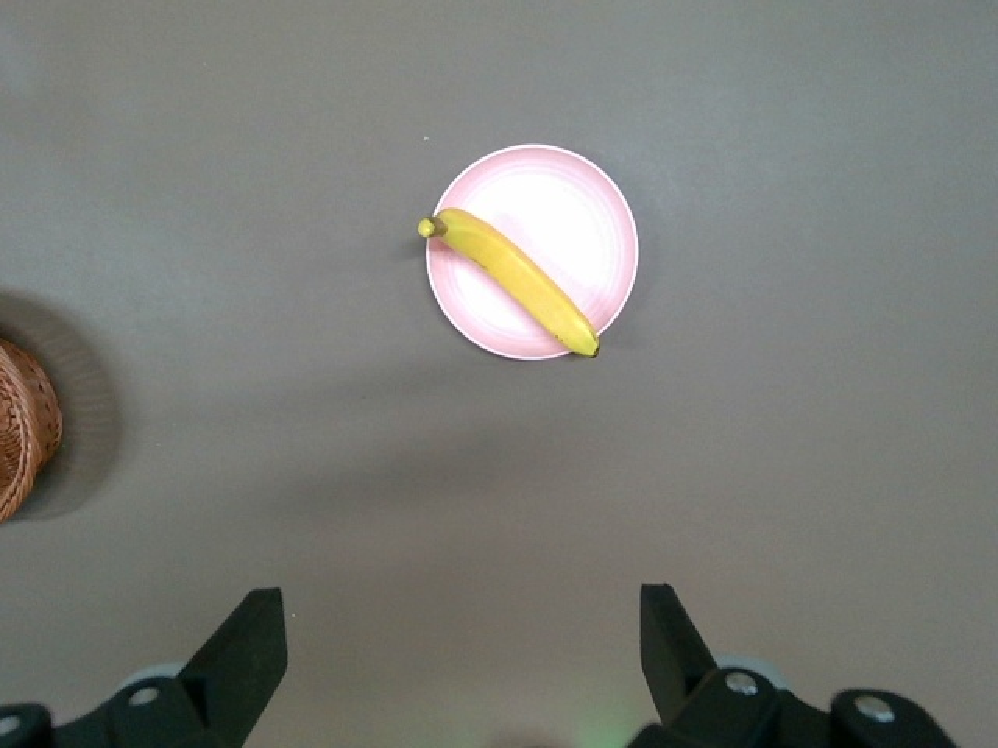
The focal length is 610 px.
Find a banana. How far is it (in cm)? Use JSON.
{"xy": [473, 237], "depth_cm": 53.8}
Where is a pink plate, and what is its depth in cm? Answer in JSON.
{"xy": [546, 195], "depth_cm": 56.8}
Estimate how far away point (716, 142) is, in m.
0.558
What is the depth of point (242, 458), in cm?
64.0
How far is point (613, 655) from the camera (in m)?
0.659
